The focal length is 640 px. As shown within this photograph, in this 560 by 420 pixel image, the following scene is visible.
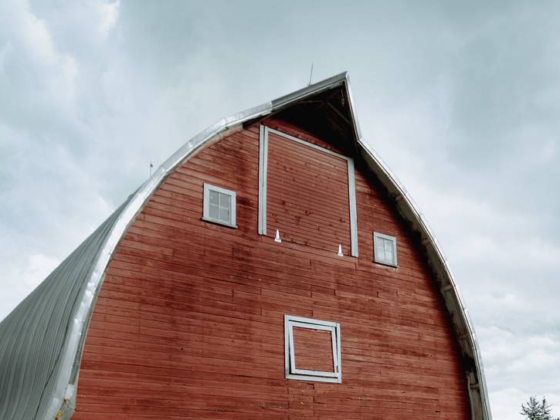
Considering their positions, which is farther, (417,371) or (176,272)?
(417,371)

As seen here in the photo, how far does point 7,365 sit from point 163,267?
4.96m

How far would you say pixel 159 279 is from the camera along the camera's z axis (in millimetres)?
11371

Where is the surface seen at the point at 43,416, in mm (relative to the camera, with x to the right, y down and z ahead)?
(-3432, 3000, 9269)

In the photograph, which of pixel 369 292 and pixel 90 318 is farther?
pixel 369 292

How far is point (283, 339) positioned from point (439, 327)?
4509mm

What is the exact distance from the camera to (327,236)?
1393cm

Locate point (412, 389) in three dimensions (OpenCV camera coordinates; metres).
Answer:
(2.89, 3.92, 13.90)

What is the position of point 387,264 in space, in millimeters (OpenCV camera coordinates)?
(2469, 1252, 14635)

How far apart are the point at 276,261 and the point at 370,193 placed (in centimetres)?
344

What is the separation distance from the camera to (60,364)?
9549 millimetres

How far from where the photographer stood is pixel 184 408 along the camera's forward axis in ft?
35.7

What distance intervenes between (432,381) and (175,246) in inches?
264

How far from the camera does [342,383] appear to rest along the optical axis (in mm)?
12900

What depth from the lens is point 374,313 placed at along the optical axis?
13981 millimetres

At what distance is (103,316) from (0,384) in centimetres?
498

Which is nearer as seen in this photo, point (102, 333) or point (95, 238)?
point (102, 333)

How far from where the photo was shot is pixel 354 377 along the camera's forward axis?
1311 centimetres

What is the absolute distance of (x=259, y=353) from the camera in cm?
1201

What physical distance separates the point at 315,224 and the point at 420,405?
4.58m

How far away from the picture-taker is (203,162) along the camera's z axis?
12.7 metres
